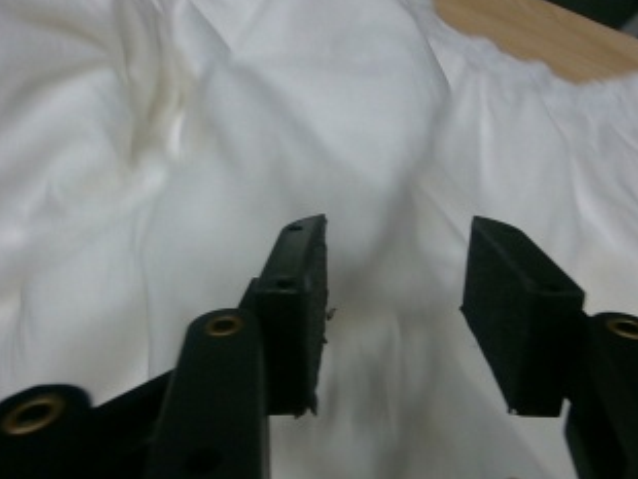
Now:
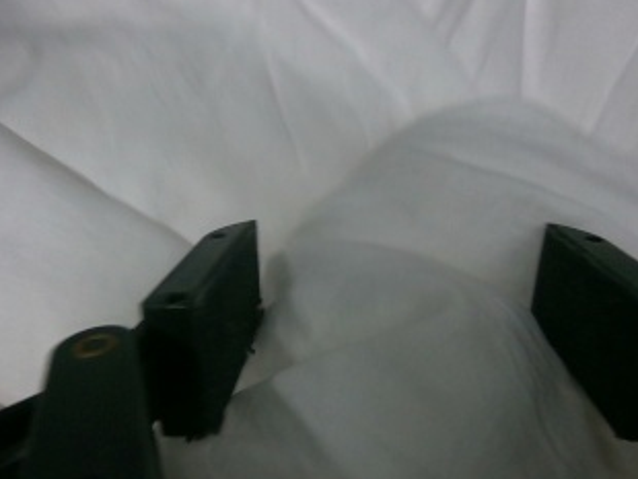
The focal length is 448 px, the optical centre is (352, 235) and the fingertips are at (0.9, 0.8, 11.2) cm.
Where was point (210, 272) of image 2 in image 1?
[305, 260]
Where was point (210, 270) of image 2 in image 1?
[304, 259]
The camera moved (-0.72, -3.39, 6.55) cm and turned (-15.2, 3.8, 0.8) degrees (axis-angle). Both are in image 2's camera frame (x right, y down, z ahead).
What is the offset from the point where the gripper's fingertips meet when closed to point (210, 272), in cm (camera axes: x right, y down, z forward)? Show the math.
Match in image 1: (305, 260)
Lens distortion: small
With the camera's turn undone = (305, 260) rotated by (15.2, -3.8, -0.8) degrees = (273, 140)
Shift in y = 140 - 272 = -132 px
Pixels from centre = 140 - 235 = -95 px
Depth = (focal length * move down - pixels from centre * move ahead) / shift = (448 * (-3.39) - (-95) * 6.55) / (-132) = (-1518.72 - (-622.25)) / (-132) = -896.47 / (-132) = 6.8 cm
Right of the camera = (x - centre x) * depth / focal length = (210 - 352) * 6.8 / 448 = -2.2 cm
Down from the camera = (y - centre y) * depth / focal length = (272 - 235) * 6.8 / 448 = 0.6 cm
Offset = (right, down, depth) - fingertips = (-2.2, 0.6, 6.8) - (0.9, 0.8, 11.2) = (-3.1, -0.2, -4.4) cm
Between the fingers? maybe
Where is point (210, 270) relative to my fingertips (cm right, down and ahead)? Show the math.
Match in image 1: (304, 259)
Lens distortion: small
With the camera's turn undone = (304, 259) rotated by (15.2, -3.8, -0.8) degrees = (272, 139)
Shift in y = 139 - 270 = -131 px
Pixels from centre = 139 - 235 = -96 px
Depth = (focal length * move down - pixels from centre * move ahead) / shift = (448 * (-3.39) - (-96) * 6.55) / (-131) = (-1518.72 - (-628.8)) / (-131) = -889.92 / (-131) = 6.8 cm
Right of the camera = (x - centre x) * depth / focal length = (210 - 352) * 6.8 / 448 = -2.2 cm
Down from the camera = (y - centre y) * depth / focal length = (270 - 235) * 6.8 / 448 = 0.5 cm
Offset = (right, down, depth) - fingertips = (-2.2, 0.5, 6.8) - (0.9, 0.8, 11.2) = (-3.1, -0.3, -4.4) cm
Between the fingers? maybe
